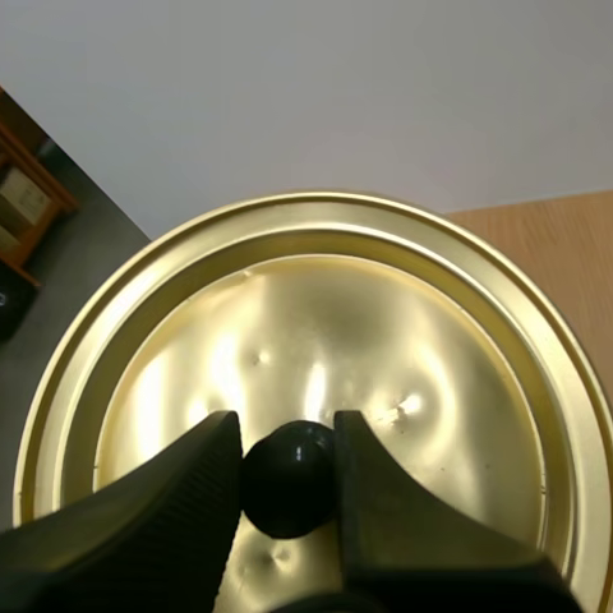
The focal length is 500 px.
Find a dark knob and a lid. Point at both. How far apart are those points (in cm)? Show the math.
Dark knob: at (287, 471), depth ≈ 11.6 cm
Lid: at (279, 309), depth ≈ 15.1 cm
Offset across the image ≈ 3.8 cm
Depth offset = 15.1 - 11.6 = 3.5 cm
Distance = √(offset across the image² + depth offset²) = √(3.8² + 3.5²) = 5.2 cm
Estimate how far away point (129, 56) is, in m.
0.419
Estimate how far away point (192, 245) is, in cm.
15.1
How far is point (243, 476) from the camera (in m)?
0.121
